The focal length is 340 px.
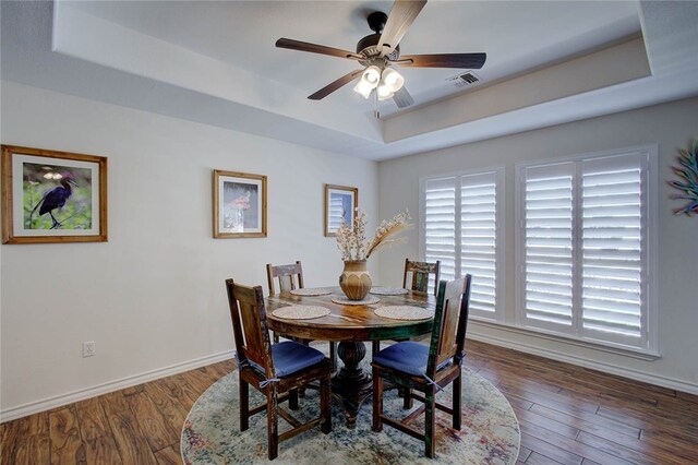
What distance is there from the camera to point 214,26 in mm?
2303

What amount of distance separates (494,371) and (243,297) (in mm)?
2487

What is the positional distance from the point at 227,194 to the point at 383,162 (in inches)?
99.9

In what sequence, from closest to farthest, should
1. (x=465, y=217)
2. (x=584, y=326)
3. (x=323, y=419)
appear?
1. (x=323, y=419)
2. (x=584, y=326)
3. (x=465, y=217)

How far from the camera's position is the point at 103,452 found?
2.02m

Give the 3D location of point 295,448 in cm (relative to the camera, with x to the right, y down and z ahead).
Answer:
(-33, 131, 204)

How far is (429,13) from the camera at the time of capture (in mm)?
2143

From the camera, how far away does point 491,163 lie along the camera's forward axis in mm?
3957

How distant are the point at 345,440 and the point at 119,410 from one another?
67.6 inches

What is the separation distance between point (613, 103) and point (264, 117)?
3101 mm

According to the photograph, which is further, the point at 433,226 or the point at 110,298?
the point at 433,226

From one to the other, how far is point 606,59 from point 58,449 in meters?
4.59

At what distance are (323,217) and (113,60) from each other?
2.67 metres

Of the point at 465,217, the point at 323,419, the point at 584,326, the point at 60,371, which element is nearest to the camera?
the point at 323,419

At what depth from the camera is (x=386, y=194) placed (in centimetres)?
511

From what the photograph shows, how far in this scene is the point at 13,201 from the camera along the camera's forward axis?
2406mm

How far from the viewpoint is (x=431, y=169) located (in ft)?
14.9

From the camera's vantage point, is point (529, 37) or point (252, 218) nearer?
point (529, 37)

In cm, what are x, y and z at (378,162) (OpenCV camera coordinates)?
(46, -109, 519)

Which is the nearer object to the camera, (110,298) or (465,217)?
(110,298)

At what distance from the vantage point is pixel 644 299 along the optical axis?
2953 millimetres

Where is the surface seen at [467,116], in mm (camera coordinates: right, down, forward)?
(1190, -1168, 3377)

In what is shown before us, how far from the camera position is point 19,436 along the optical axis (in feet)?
7.14
